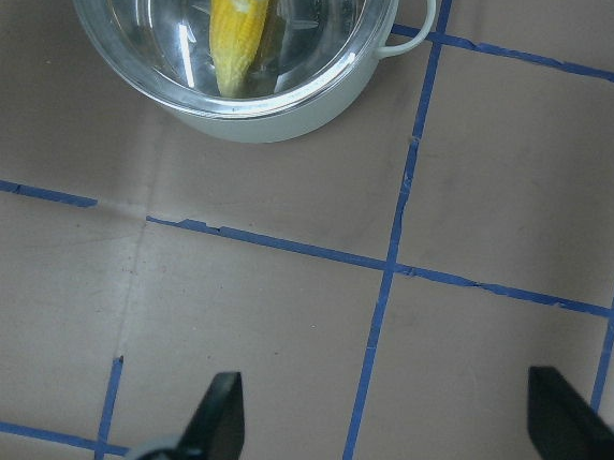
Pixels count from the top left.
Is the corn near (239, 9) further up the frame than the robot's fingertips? Yes.
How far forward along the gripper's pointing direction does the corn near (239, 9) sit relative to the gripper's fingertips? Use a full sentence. Projected onto the approach axis, the distance from the fingertips to the corn near (239, 9) comes to 267 mm.
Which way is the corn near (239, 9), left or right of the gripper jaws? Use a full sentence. To grasp the corn near (239, 9), the jaws have to slide left.
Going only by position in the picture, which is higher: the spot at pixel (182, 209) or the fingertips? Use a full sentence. The spot at pixel (182, 209) is higher in the picture.
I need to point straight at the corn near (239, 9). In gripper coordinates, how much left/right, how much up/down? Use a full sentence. The sideways and vertical offset from the gripper's axis to the corn near (239, 9) is 99 mm to the left and 187 mm up.
